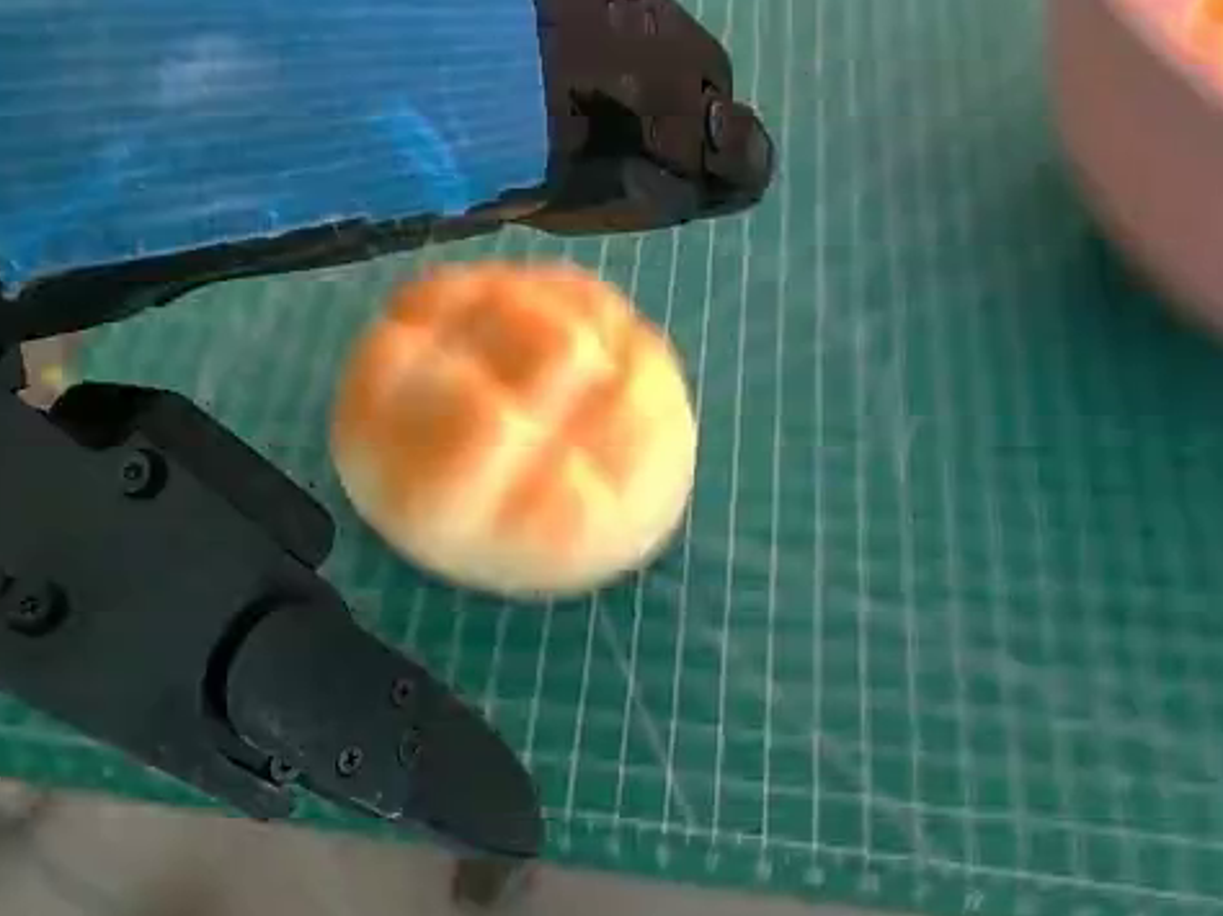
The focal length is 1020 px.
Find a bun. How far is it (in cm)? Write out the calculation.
Position in the image: (514, 432)
Edge pixels: (331, 429), (697, 429)
Apparent size = 697 − 331 = 366 px
Physical size ≈ 7.3 cm
Distance = focal length × physical size / apparent size = 1020 × 7.3 / 366 = 20.3 cm
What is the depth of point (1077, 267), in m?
0.257
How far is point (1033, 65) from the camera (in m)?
0.298
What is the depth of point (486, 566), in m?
0.195
